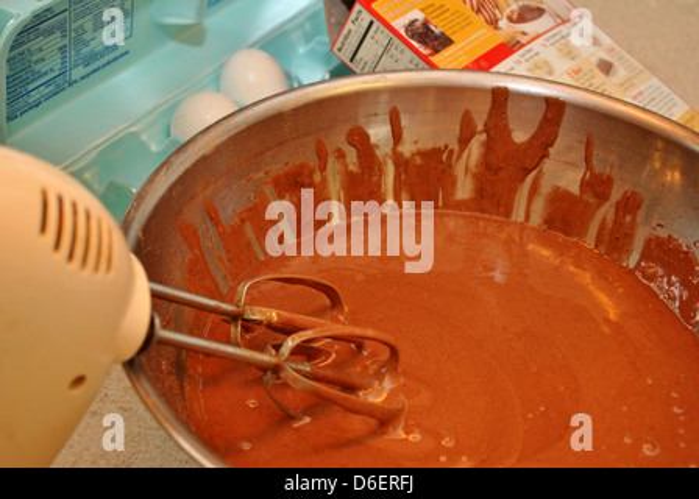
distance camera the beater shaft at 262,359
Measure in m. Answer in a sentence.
It's about 0.641 m away.
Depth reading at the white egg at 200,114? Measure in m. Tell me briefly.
Roughly 0.861 m.
